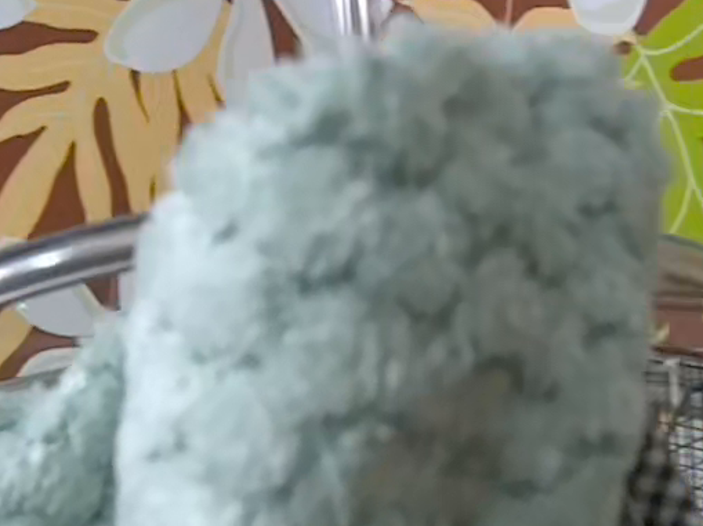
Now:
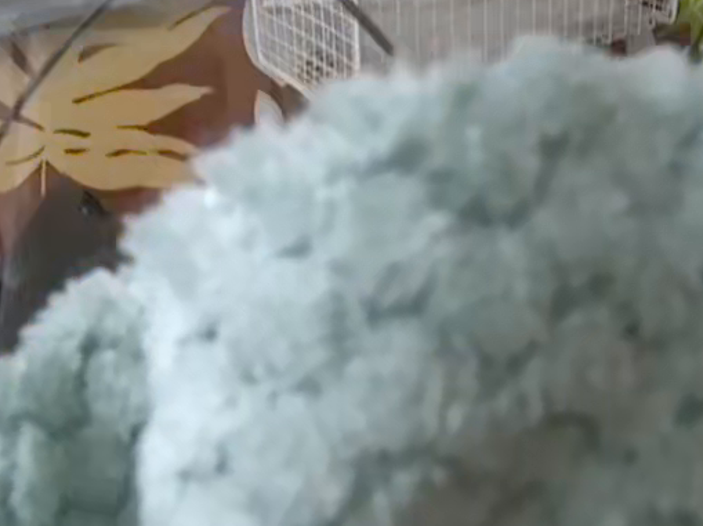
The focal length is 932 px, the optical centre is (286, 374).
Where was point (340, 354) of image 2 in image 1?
moved
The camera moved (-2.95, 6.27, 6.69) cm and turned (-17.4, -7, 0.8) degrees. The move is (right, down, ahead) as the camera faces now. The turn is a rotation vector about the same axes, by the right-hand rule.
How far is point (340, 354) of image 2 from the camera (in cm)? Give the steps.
In image 1: it moved, so can't triangulate
Estimated depth ≈ 6.4 cm
